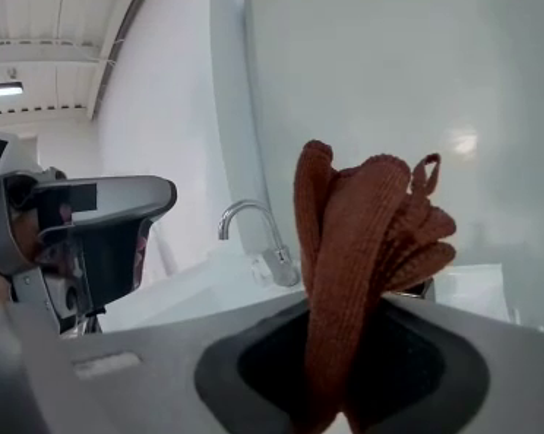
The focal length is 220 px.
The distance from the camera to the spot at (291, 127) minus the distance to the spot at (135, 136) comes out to -907 mm.
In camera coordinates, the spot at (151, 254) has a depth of 1581 mm.
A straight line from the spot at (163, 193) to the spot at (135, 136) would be 1895 mm long.
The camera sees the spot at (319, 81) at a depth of 629 mm.
